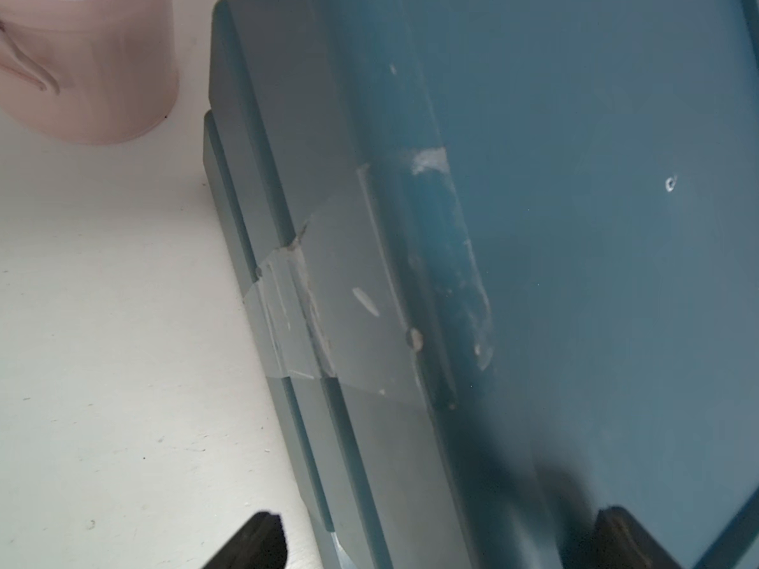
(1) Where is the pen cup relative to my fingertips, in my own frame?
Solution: 14.9 centimetres left, 8.7 centimetres up and 13.2 centimetres forward
